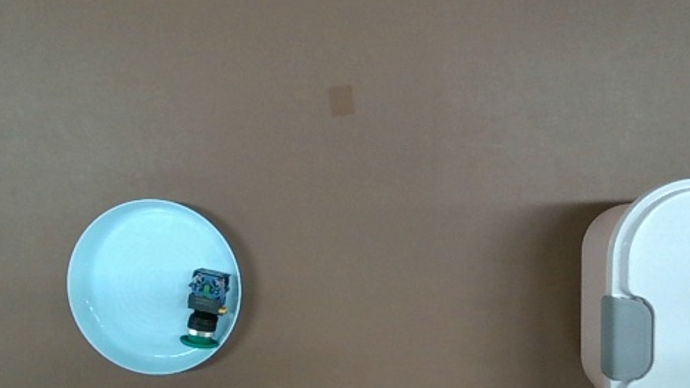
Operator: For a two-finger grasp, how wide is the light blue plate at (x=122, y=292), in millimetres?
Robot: Close to 186 millimetres.
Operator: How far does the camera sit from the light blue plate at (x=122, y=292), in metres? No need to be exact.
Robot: It's 0.59 metres away.
